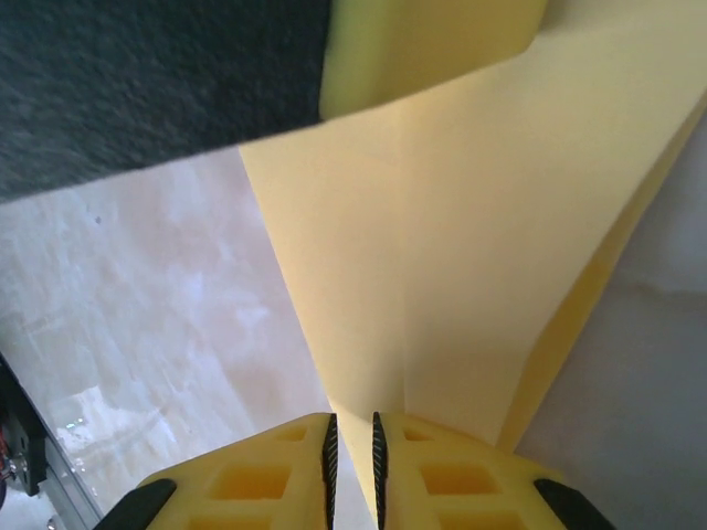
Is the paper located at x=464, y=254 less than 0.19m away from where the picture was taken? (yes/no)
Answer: yes
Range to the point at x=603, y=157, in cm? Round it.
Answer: Maybe 6cm.
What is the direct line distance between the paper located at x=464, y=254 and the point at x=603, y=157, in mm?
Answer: 27mm or so.
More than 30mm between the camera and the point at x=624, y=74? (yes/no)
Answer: yes
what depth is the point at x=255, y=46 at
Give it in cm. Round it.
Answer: That's 3cm.
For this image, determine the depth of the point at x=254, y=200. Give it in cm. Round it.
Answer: About 11cm.
